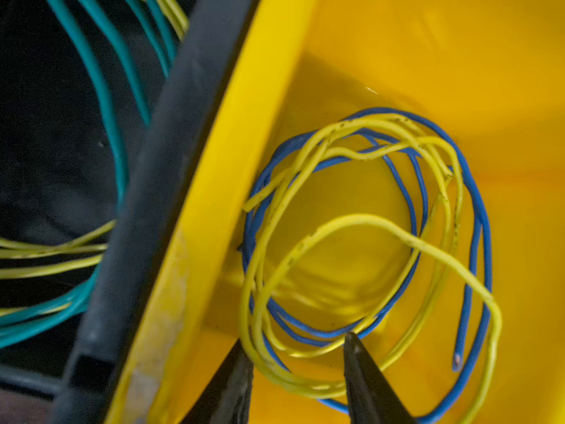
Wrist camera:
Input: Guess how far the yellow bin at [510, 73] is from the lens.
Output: approx. 0.077m
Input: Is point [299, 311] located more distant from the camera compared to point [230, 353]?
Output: yes
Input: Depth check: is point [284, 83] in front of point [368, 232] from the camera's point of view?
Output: yes
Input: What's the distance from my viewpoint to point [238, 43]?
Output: approx. 0.047m
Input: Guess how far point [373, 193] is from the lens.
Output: approx. 0.129m
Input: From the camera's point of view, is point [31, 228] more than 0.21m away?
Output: no
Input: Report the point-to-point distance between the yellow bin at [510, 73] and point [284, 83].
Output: approx. 0.087m
